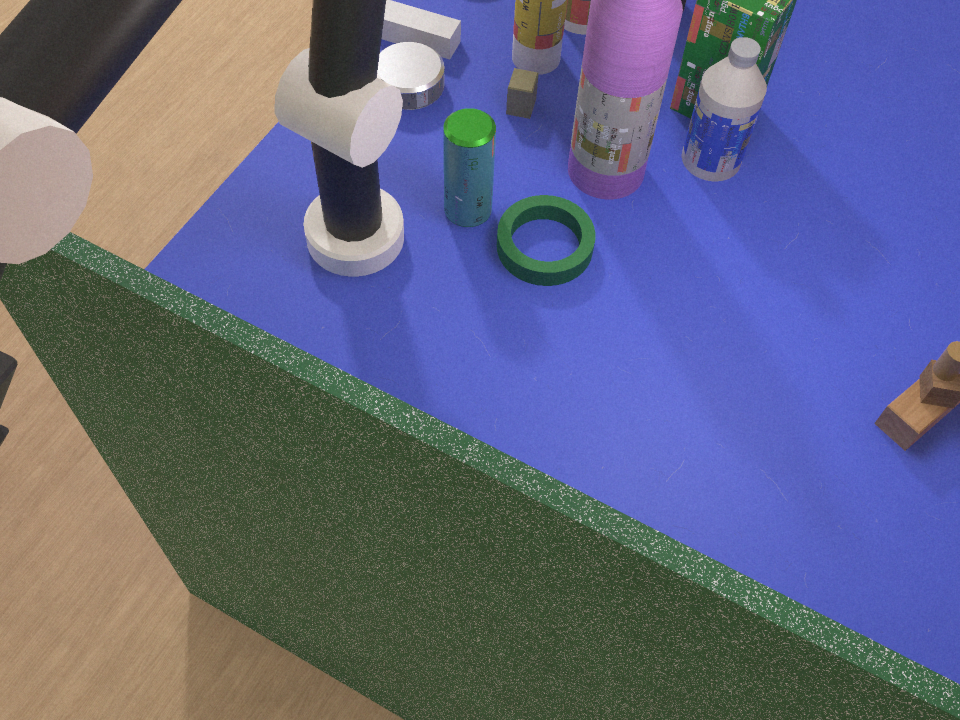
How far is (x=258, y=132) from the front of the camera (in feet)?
7.00

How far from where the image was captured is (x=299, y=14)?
231.8cm

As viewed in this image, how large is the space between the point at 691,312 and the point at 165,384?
53.6 centimetres

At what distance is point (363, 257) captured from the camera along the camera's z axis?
3.552ft

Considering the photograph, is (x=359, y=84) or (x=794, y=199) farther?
(x=794, y=199)

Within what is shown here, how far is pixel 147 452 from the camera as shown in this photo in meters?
1.10

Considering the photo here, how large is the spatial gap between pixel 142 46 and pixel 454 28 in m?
0.71

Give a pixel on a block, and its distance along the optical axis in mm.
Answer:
(938, 388), 976 mm

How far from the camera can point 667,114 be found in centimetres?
124.4

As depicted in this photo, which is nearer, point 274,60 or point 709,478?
point 709,478

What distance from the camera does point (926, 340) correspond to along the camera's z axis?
1.08 meters

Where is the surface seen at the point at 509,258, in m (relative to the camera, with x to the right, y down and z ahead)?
(0.031, -0.107, 1.099)

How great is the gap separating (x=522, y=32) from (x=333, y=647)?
0.82 metres

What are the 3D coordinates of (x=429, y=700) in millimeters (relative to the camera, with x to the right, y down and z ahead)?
(-65, 437, 1341)

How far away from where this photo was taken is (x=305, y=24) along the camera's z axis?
2302 millimetres

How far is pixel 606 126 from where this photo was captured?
107.9 cm

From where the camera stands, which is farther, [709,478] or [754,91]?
[754,91]

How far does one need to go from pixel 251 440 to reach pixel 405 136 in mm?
475
